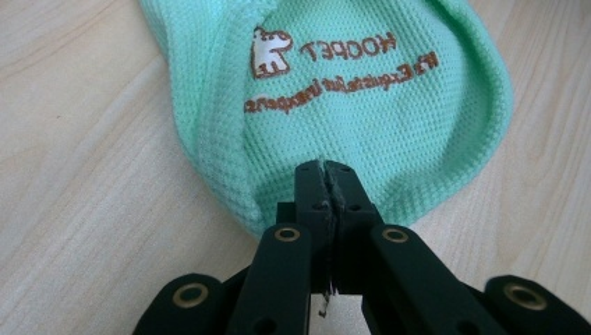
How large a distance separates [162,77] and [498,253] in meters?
0.150

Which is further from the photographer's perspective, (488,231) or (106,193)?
(488,231)

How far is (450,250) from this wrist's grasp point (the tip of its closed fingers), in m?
0.058

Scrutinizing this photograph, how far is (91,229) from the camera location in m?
0.100

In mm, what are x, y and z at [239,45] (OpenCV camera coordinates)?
(-20, -42, 104)

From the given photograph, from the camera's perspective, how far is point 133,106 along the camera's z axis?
113mm

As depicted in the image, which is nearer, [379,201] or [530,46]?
[379,201]

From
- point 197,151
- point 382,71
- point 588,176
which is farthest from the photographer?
point 588,176

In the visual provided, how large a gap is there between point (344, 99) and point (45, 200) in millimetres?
107

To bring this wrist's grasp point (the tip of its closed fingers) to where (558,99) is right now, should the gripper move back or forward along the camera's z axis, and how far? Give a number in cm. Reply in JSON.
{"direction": "forward", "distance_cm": 3.6}

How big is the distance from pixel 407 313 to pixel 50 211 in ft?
0.365

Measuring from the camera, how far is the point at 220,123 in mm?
93

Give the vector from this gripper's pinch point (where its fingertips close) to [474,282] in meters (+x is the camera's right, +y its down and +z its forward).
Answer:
(0.060, 0.037, 0.003)

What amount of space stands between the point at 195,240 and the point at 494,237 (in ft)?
0.386

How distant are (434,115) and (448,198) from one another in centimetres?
3.4

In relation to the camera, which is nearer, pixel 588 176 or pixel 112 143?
pixel 112 143

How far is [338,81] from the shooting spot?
0.110 m

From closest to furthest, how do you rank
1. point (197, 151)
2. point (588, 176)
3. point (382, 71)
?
point (197, 151) → point (382, 71) → point (588, 176)

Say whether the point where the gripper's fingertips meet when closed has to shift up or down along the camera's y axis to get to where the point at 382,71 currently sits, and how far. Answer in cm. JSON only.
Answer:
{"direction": "up", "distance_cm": 4.4}

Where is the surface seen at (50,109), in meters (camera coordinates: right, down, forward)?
(-0.088, -0.021, 0.108)

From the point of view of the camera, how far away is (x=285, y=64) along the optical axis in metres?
0.110

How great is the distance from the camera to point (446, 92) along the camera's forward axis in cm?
11.6

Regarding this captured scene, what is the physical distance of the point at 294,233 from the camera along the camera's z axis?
0.068 meters

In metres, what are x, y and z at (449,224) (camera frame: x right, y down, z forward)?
(0.062, 0.023, 0.121)

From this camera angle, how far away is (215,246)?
105 mm

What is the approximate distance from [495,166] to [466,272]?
0.161ft

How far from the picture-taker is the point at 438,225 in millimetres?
119
